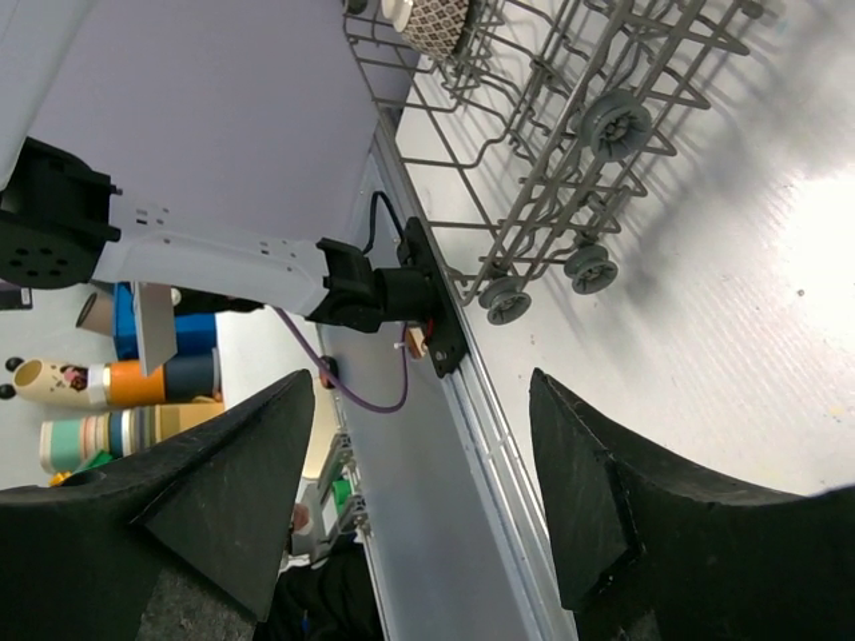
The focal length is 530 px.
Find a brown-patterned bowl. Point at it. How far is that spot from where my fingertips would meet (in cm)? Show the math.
Where the fingertips would meet: pixel (419, 383), depth: about 14.9 cm
Brown-patterned bowl: pixel (434, 26), depth: about 50.0 cm
Ahead = object depth - fingertip depth = 50.0 - 14.9 = 35.1 cm
Right of the fingertips: about 0.2 cm
Down from the fingertips: about -29.9 cm
Straight-line distance = sqrt(ahead^2 + right^2 + down^2) = sqrt(35.1^2 + 0.2^2 + (-29.9)^2) = 46.1 cm
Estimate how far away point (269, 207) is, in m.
0.832
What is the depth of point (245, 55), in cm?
62.8
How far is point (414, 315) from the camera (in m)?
0.597
